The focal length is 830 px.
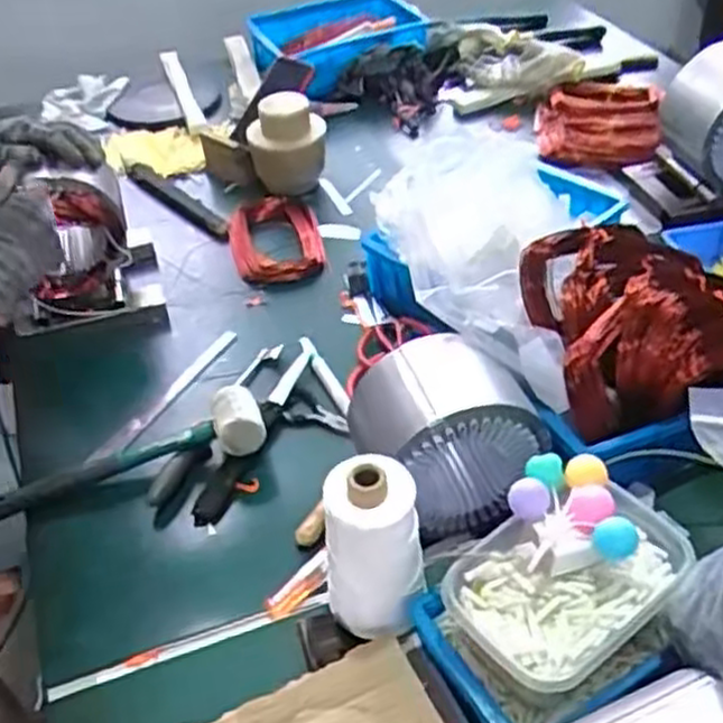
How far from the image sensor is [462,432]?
2.262 feet

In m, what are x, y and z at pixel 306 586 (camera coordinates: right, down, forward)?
(-0.049, 0.201, 0.733)

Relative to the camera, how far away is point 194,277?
1.064 meters

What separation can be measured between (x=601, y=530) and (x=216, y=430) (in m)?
0.388

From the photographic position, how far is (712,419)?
45.3 centimetres

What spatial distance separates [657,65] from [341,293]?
88.2 centimetres

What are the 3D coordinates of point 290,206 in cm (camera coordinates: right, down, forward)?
(-9.8, -21.3, 115.8)

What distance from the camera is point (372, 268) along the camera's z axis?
3.377 feet

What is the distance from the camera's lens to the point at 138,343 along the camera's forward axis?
3.355 ft

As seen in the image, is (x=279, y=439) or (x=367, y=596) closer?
(x=367, y=596)

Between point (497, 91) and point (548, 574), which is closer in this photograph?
point (548, 574)

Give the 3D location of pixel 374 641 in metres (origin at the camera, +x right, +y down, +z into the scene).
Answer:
(0.011, 0.228, 0.671)

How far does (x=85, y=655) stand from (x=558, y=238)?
23.36 inches

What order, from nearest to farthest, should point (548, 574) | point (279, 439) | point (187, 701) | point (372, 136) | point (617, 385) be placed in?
point (548, 574), point (187, 701), point (617, 385), point (279, 439), point (372, 136)

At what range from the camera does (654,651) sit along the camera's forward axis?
634 millimetres

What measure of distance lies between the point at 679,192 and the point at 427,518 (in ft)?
2.320

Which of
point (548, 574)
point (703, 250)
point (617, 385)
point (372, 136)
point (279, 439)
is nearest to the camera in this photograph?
point (548, 574)

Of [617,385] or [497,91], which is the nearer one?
[617,385]

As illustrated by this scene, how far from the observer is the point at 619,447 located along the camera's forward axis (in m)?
0.747

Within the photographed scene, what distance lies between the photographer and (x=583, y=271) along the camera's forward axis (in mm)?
846

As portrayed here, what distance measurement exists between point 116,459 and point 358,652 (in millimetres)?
347

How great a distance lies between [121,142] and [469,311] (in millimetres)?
839

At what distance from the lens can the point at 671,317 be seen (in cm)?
74.9
